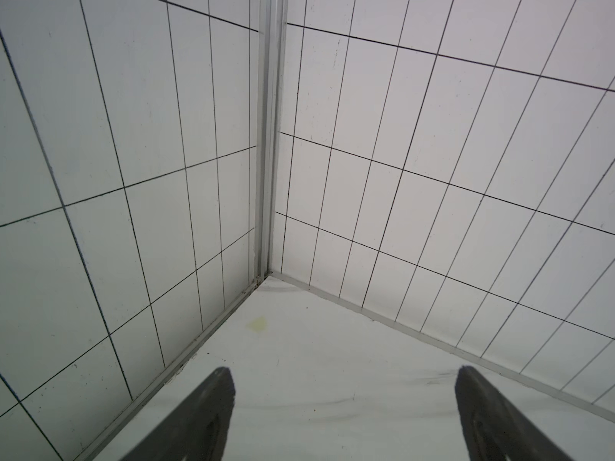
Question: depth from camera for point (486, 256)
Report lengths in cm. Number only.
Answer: 40.5

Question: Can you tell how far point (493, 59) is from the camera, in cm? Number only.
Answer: 31.6

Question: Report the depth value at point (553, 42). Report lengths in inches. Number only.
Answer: 11.2

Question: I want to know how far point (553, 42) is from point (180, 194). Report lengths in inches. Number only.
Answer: 20.2

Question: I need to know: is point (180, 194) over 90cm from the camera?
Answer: nope

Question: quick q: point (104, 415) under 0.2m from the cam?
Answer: nope

